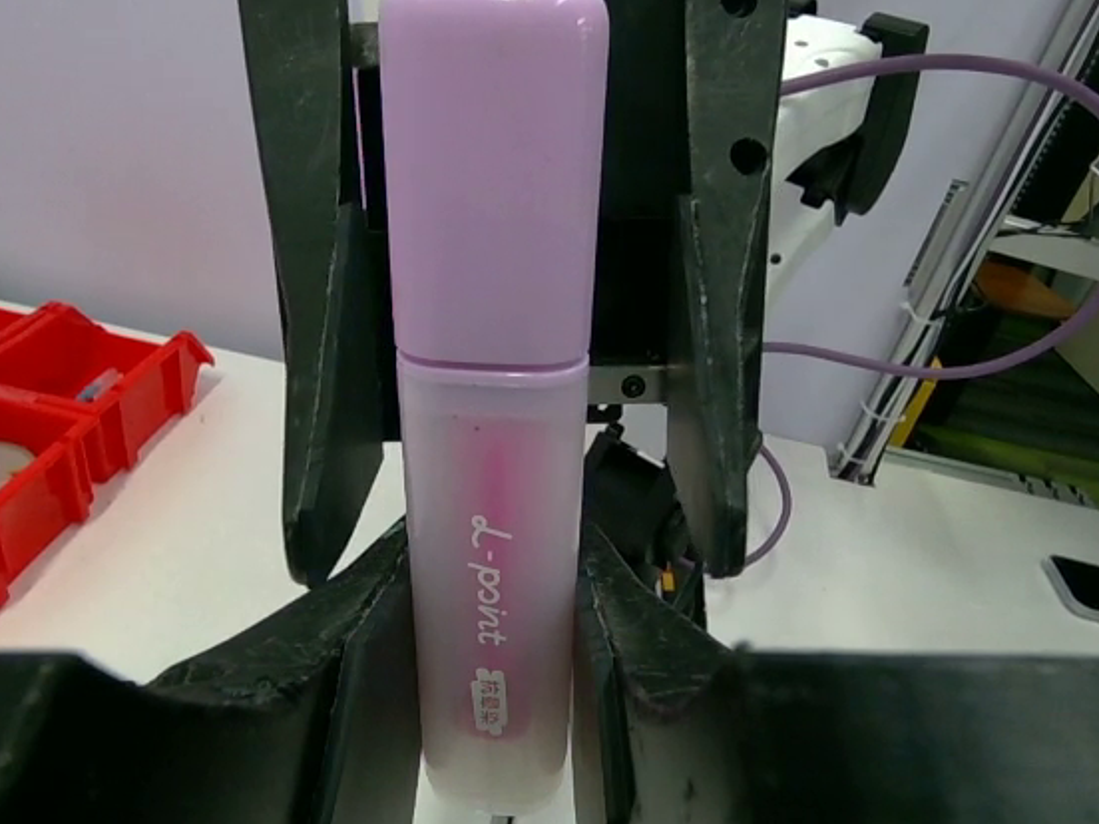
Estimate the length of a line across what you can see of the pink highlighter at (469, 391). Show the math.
True size ≈ 2.2 cm
Edges: (401, 391), (586, 391)
Size in pixels = 586 - 401 = 185 px
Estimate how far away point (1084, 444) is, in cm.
279.2
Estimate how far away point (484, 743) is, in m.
0.117
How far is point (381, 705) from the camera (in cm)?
9.8
